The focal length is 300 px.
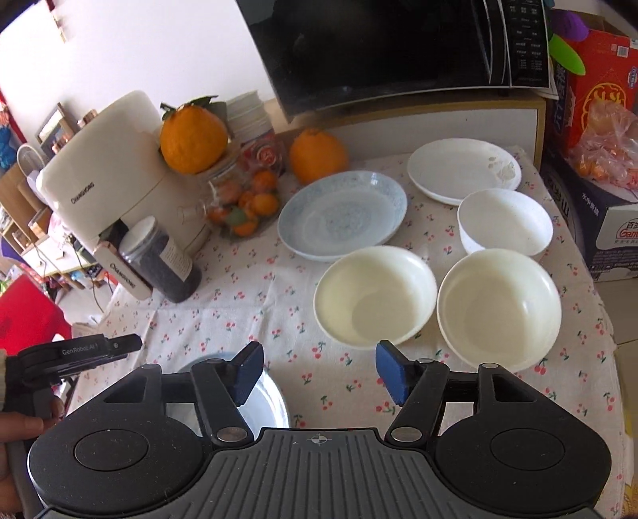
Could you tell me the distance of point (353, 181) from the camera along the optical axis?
0.43 meters

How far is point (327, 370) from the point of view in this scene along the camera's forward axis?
27.5 cm

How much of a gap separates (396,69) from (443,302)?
0.33 m

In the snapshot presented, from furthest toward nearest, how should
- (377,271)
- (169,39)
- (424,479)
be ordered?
(169,39)
(377,271)
(424,479)

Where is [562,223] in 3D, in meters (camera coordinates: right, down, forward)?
(0.302, -0.066, 0.279)

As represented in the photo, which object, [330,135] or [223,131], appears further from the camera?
[330,135]

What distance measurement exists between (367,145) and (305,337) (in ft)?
1.17

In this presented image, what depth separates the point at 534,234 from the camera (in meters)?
0.27

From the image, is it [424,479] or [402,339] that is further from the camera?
[402,339]

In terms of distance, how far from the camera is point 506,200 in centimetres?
29.2

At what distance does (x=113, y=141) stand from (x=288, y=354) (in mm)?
367

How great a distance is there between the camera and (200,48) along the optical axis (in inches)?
16.89

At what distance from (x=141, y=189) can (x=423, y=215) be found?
15.39 inches

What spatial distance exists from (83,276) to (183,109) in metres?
1.25

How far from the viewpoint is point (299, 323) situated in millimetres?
319

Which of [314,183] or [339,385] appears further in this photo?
[314,183]

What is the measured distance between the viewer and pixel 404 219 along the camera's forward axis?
0.37m

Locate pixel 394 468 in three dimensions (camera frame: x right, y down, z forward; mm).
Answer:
(14, 36, 46)

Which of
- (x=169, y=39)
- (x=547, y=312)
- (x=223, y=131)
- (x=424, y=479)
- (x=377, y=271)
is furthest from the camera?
(x=169, y=39)

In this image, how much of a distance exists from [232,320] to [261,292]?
51 mm

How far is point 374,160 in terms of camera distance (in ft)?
1.59

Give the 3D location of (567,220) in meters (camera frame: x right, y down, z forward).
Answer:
(0.577, -0.129, 0.512)

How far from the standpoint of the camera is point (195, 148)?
0.33 m
